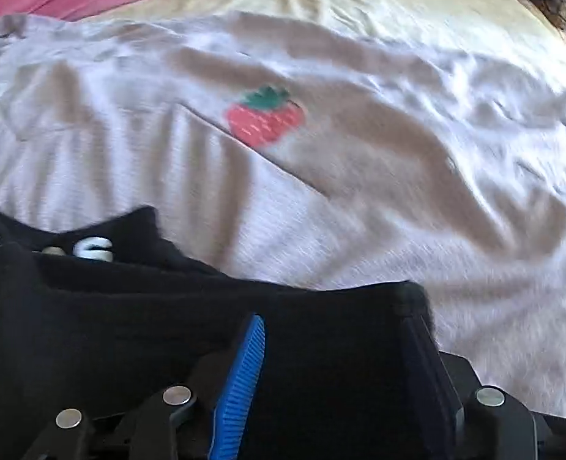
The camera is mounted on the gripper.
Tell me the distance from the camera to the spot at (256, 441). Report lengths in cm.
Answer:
11.7cm
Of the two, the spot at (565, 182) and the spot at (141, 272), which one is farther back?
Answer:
The spot at (565, 182)
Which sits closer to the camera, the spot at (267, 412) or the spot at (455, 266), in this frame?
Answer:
The spot at (267, 412)
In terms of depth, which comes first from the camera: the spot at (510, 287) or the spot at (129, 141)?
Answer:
The spot at (510, 287)
